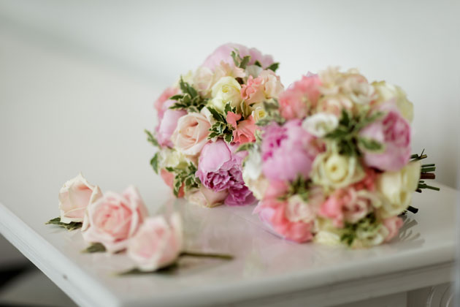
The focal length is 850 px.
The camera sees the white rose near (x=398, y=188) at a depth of 41 inches.
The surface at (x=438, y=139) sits 58 inches from the camera.
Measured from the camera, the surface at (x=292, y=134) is 42 inches away.
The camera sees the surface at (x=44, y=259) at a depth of 45 inches.
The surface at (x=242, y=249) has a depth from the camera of 43 inches.
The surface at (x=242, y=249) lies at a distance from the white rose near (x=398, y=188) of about 8 inches.
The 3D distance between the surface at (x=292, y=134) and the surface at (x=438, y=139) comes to 20 inches.
